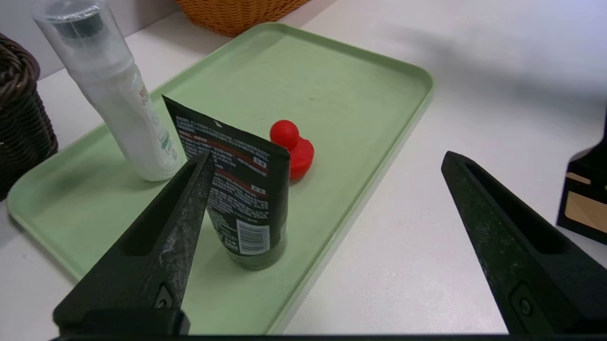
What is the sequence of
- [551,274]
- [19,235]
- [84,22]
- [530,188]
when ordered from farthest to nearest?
1. [530,188]
2. [19,235]
3. [84,22]
4. [551,274]

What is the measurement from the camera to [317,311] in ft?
0.699

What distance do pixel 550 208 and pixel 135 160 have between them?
0.358 metres

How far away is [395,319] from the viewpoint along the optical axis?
0.687 feet

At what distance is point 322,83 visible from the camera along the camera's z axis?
1.207 feet

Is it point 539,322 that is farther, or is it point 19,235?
point 19,235

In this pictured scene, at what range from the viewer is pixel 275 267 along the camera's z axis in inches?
9.09

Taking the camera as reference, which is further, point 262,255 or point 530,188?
point 530,188

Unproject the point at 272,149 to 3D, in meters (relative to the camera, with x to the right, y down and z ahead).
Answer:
(-0.012, -0.008, 0.138)

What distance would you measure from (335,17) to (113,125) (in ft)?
1.229

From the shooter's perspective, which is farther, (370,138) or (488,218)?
(370,138)

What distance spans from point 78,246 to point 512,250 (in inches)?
11.33

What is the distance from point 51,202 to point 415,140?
346 millimetres

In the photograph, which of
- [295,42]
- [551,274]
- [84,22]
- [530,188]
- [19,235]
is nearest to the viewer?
[551,274]

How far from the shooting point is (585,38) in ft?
1.423

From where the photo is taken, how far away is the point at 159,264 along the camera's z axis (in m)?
0.072

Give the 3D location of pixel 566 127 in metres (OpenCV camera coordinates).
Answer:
(0.286, -0.044, 0.325)

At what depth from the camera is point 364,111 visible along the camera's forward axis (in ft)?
1.109

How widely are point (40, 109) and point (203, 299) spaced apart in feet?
0.741

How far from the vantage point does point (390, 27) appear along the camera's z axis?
0.454 m

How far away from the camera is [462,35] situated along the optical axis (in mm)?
440

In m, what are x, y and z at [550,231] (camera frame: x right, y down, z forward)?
(0.065, 0.017, 0.079)

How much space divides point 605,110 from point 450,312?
31.4cm
